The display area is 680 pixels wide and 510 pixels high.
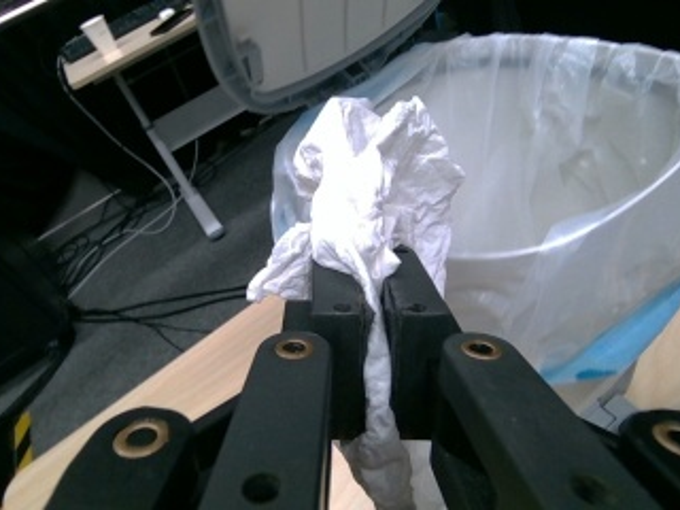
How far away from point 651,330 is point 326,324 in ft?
0.756

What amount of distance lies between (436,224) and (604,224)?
0.081 metres

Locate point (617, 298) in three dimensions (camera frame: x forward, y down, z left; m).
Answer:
(0.200, 0.019, -0.117)

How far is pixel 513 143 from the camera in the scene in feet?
1.082

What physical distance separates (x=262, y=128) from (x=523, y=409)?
2463 millimetres

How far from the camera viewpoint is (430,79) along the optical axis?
1.105 feet

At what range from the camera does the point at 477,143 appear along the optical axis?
0.356 metres

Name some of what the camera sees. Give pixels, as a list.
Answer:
- clear plastic bag [604, 160]

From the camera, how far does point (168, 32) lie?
1.466 metres

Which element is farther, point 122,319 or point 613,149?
point 122,319

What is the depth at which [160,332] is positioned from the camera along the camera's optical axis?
150.7 centimetres

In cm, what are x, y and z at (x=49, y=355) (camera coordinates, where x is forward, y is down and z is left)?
(152.7, 34.5, 99.2)

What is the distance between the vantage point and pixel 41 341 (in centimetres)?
149.1

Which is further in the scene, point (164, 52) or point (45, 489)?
point (164, 52)

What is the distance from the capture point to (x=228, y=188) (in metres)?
2.050

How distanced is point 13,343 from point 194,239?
27.88 inches

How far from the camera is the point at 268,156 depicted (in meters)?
2.161
